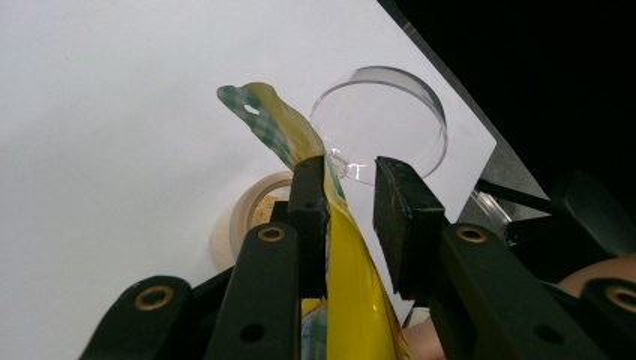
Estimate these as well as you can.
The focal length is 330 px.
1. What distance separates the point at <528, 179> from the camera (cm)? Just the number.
148.8
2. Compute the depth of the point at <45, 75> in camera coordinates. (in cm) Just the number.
24.8
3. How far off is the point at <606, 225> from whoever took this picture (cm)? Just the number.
36.6
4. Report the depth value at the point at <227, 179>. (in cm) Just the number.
29.0
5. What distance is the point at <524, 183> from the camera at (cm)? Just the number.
150.4
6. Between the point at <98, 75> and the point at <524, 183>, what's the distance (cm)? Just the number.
168.6
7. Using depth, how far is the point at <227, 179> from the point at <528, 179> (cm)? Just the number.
159.3
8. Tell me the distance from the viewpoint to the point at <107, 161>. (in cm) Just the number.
25.2
